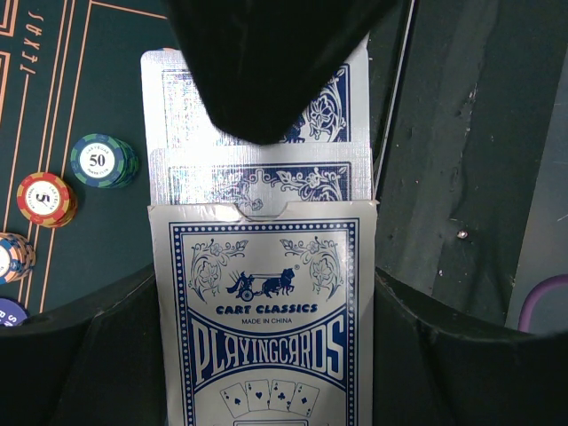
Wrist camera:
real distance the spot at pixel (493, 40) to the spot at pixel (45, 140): 38.2 cm
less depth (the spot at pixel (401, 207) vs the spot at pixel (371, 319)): the spot at pixel (371, 319)
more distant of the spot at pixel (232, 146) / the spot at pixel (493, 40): the spot at pixel (493, 40)
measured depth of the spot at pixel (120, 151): 25.9 cm
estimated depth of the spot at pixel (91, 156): 25.9 cm
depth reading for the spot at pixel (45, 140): 28.3 cm
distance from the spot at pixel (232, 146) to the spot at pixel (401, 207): 23.3 cm
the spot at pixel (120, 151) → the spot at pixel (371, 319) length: 23.0 cm
